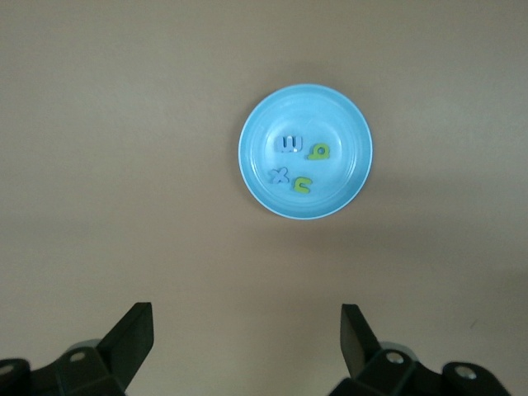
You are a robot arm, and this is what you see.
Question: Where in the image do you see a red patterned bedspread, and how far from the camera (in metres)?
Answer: I can't tell, because I don't see any red patterned bedspread.

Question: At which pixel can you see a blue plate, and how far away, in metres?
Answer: [330, 111], 0.48 m

